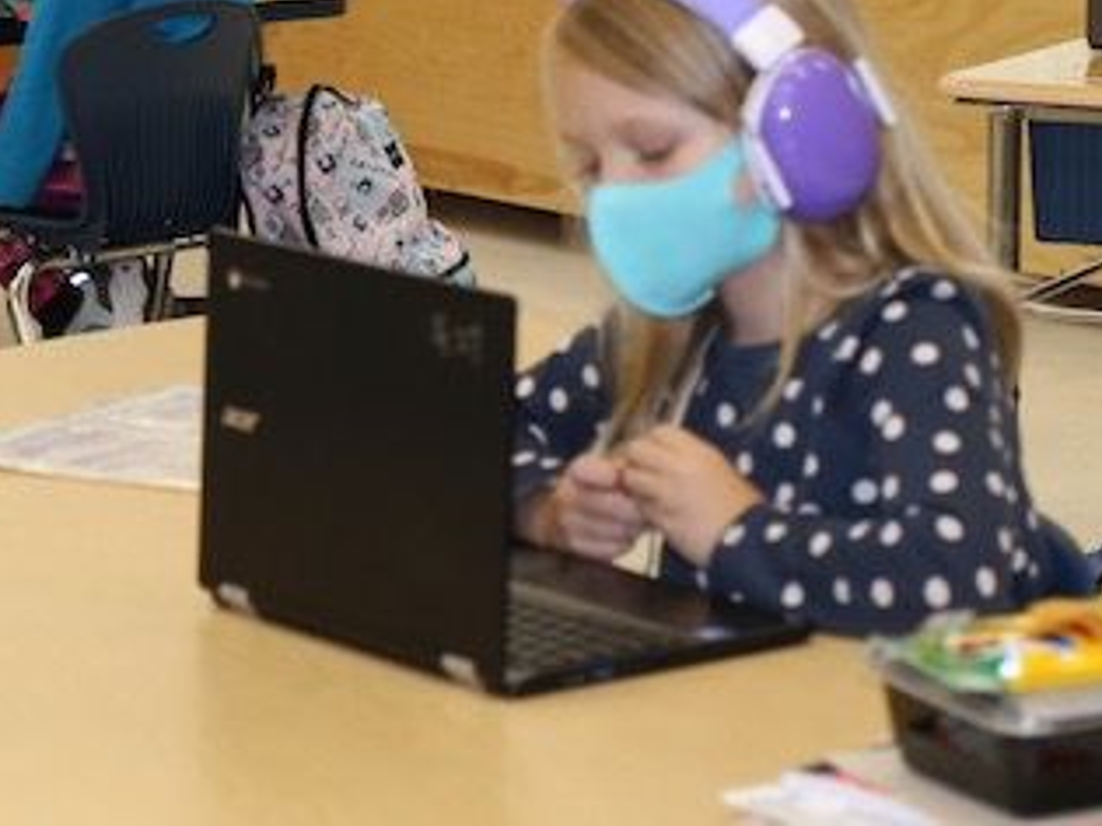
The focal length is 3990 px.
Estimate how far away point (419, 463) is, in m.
2.135
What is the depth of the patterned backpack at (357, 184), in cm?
482.8
